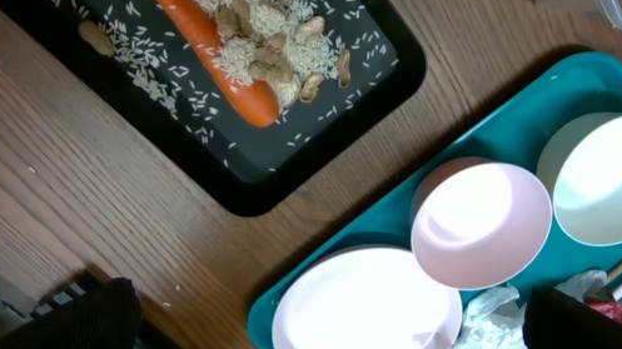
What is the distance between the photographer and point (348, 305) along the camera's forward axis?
40.9 centimetres

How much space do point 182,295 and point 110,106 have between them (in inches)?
7.61

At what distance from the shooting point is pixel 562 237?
15.54 inches

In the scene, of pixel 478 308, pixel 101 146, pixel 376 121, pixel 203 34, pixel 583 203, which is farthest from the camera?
pixel 478 308

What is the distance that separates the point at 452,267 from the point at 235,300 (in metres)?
0.207

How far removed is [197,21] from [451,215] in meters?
0.264

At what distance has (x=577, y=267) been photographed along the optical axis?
16.24 inches

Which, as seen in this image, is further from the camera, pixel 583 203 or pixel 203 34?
pixel 583 203

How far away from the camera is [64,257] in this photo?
369mm

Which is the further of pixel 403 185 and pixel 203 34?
pixel 403 185

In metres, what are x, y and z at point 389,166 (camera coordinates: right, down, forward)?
(0.069, -0.007, 0.354)

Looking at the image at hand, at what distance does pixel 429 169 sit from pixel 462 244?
0.272ft

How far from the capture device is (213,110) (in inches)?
12.59

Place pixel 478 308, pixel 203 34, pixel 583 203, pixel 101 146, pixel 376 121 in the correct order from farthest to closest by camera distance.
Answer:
pixel 478 308
pixel 583 203
pixel 101 146
pixel 376 121
pixel 203 34

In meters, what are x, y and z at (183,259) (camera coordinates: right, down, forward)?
(-0.115, 0.077, 0.379)

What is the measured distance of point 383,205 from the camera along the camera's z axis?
364 millimetres

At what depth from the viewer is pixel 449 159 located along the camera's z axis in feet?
1.135

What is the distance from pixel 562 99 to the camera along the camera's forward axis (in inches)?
13.07

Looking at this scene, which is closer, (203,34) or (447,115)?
(203,34)

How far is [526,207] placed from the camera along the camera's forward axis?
339mm

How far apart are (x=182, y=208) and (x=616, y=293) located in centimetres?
45.3

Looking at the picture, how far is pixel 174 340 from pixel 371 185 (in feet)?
0.824

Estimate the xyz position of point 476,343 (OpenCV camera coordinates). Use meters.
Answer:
(0.167, 0.170, 0.407)
